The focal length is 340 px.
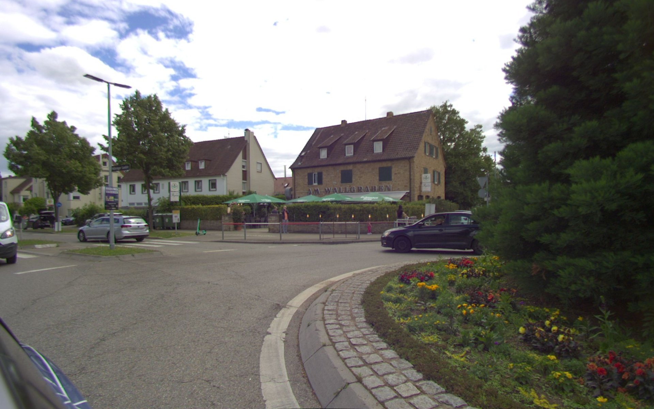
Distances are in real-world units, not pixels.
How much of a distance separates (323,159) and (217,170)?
1424 cm

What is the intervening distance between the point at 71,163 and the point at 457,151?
45543 millimetres

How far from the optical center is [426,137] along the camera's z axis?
35698mm

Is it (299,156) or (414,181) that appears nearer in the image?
(414,181)

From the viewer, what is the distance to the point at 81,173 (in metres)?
34.1

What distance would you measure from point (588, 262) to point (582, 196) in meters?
0.72

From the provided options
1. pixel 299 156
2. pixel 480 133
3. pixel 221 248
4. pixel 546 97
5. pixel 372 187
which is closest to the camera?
pixel 546 97

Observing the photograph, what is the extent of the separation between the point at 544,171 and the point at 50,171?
135ft

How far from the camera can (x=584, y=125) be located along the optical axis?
399 centimetres

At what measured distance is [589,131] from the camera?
12.5 feet

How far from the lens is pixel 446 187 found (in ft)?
161

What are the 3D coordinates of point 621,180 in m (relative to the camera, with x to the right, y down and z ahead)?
(2.78, -0.20, 3.16)

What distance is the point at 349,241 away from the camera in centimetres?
1733

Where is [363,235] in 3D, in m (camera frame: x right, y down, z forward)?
(2.49, 1.84, 20.19)

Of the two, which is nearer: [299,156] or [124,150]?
[124,150]

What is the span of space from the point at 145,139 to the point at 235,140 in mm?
23161

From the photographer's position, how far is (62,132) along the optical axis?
32.5m

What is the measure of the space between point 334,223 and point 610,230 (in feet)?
60.1

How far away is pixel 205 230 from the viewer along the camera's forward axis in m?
28.6

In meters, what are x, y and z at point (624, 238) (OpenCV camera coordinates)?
(3.29, 0.37, 3.68)

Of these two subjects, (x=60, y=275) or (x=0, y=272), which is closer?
(x=60, y=275)

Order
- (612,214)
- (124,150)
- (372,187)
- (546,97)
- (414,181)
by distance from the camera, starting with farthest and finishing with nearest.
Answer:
(372,187)
(414,181)
(124,150)
(546,97)
(612,214)

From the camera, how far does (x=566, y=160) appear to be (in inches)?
166
